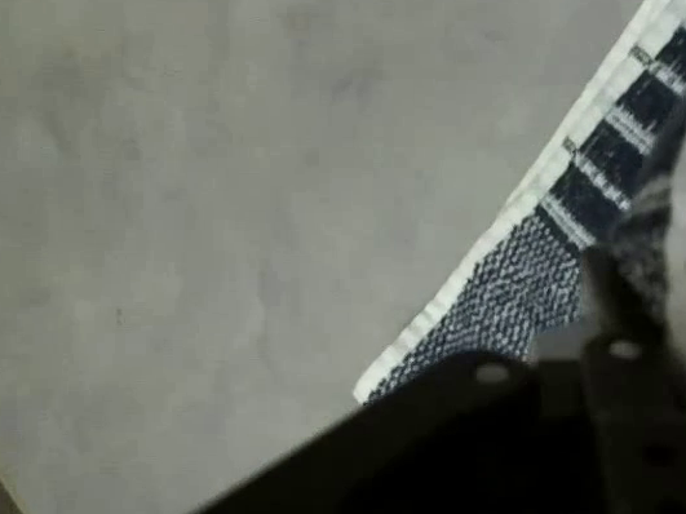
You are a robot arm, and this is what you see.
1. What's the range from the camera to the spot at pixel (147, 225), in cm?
Approximately 48.2 centimeters.
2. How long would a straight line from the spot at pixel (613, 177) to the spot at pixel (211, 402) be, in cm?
It comes to 24.4 centimeters.
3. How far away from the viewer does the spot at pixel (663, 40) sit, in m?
Close to 0.278 meters.
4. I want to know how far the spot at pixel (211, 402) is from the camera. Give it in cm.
46.2 centimeters, roughly.
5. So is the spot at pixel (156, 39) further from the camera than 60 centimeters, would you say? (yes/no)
no
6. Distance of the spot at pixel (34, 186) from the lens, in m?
It's 0.546 meters away.
